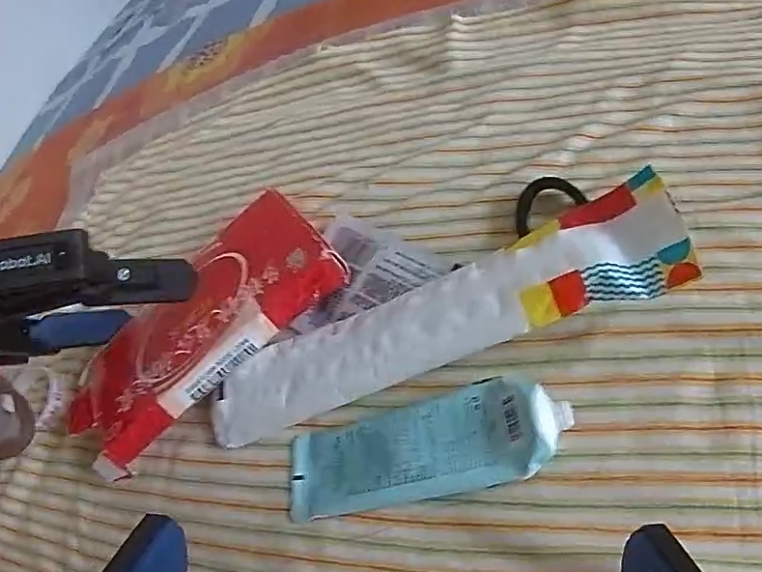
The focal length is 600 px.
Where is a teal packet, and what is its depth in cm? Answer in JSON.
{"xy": [492, 432], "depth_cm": 19.5}
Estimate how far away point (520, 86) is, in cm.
28.6
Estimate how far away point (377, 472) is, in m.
0.211
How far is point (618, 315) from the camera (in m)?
0.207
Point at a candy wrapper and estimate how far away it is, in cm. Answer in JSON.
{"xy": [267, 266], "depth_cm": 25.9}
